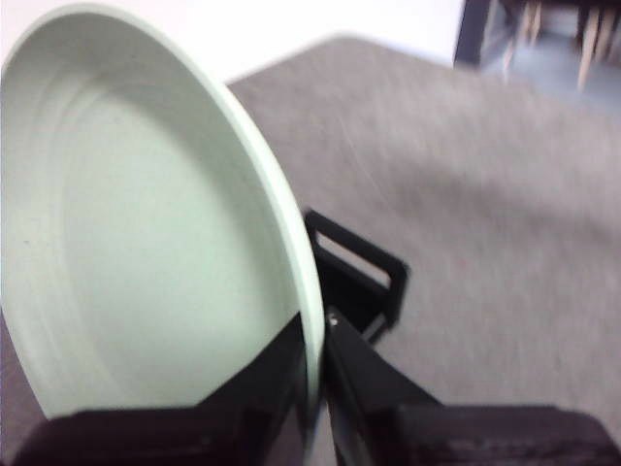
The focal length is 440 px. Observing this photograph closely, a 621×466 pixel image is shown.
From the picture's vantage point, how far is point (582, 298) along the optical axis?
477mm

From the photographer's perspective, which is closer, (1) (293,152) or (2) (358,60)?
(1) (293,152)

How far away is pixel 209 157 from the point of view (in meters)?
0.150

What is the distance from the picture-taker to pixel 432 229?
0.554 meters

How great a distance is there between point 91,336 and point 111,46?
0.134 m

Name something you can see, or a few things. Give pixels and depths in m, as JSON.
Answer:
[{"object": "green plate", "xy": [146, 244], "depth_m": 0.179}]

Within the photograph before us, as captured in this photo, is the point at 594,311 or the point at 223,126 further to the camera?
the point at 594,311

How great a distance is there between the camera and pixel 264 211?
0.140 metres

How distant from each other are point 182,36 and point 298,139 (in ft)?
0.836

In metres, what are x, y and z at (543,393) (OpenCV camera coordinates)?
(0.201, 0.142, 0.394)

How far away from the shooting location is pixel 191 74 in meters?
0.120

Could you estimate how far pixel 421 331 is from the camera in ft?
1.442

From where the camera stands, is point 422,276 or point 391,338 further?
point 422,276

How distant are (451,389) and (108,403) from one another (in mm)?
293

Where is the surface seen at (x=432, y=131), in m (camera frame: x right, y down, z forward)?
(0.190, -0.169, 0.733)

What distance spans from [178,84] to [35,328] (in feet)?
0.504

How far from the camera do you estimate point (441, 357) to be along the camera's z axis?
418 millimetres

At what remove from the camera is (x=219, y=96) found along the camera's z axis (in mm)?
110
